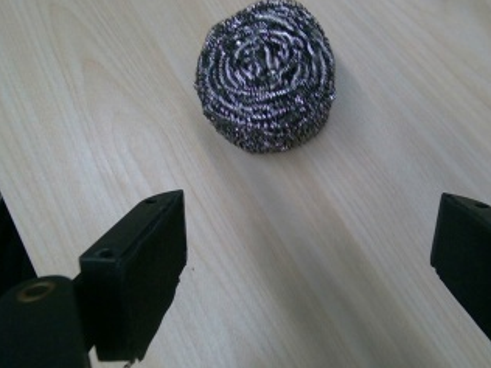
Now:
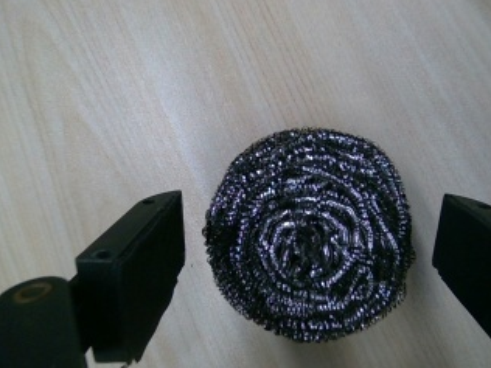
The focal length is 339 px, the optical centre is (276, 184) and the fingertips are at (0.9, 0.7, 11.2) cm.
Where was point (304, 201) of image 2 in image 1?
[258, 34]
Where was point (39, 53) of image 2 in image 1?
[63, 23]
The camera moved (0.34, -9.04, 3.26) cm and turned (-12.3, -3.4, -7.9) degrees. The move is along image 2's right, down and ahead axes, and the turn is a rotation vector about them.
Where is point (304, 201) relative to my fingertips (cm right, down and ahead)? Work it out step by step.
Match in image 1: (258, 34)
Lens distortion: small
Corrected for the turn = (258, 34) rotated by (12.3, 3.4, 7.9) degrees = (306, -63)
Disparity in y = -63 − 201 = -264 px
Pixels from centre = -63 − 184 = -247 px
Depth = (focal length × move down − pixels from centre × move ahead) ÷ disparity = (339 × (-9.04) − (-247) × 3.26) ÷ (-264) = (-3064.56 − (-805.22)) ÷ (-264) = -2259.34 ÷ (-264) = 8.6 cm
Right of the camera = (x − centre x) × depth ÷ focal length = (304 − 276) × 8.6 ÷ 339 = 0.7 cm
Down from the camera = (y − centre y) × depth ÷ focal length = (201 − 184) × 8.6 ÷ 339 = 0.4 cm
Offset = (right, down, depth) − fingertips = (0.7, 0.4, 8.6) − (0.9, 0.7, 11.2) = (-0.2, -0.3, -2.6) cm
Between the fingers? maybe
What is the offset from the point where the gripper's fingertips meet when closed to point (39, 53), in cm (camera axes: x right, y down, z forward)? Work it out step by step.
Match in image 1: (63, 23)
Lens distortion: small
Corrected for the turn = (63, 23) rotated by (12.3, 3.4, 7.9) degrees = (93, -101)
Disparity in y = -101 − 53 = -154 px
Pixels from centre = -101 − 184 = -285 px
Depth = (focal length × move down − pixels from centre × move ahead) ÷ disparity = (339 × (-9.04) − (-285) × 3.26) ÷ (-154) = (-3064.56 − (-929.1)) ÷ (-154) = -2135.46 ÷ (-154) = 13.9 cm
Right of the camera = (x − centre x) × depth ÷ focal length = (39 − 276) × 13.9 ÷ 339 = -9.7 cm
Down from the camera = (y − centre y) × depth ÷ focal length = (53 − 184) × 13.9 ÷ 339 = -5.4 cm
Offset = (right, down, depth) − fingertips = (-9.7, -5.4, 13.9) − (0.9, 0.7, 11.2) = (-10.6, -6.1, 2.7) cm
Between the fingers? no
